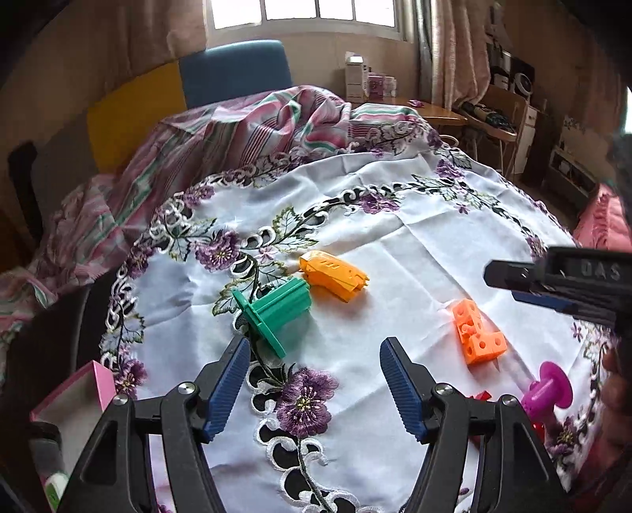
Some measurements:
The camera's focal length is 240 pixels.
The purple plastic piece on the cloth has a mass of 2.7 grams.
Prompt: distance from camera to the orange block at (476,334)? A rough figure will do.
Response: 18 cm

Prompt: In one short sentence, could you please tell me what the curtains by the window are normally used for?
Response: They are normally used to block light and give privacy.

Prompt: Check whether the distance from the camera to the green spool at (273,316) is below 50 cm. True or false?
Response: True

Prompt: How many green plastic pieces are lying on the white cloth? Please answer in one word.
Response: One

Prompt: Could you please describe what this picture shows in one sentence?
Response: Black gripper jaws with blue pads are held over a white cloth embroidered with purple flowers, on which several small colourful plastic pieces lie in a home interior.

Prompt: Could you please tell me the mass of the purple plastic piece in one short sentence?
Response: The purple plastic piece has a mass of 2.7 grams.

Prompt: The point at (334,274) is how far from the camera? A rough figure will do.
Response: 23 cm

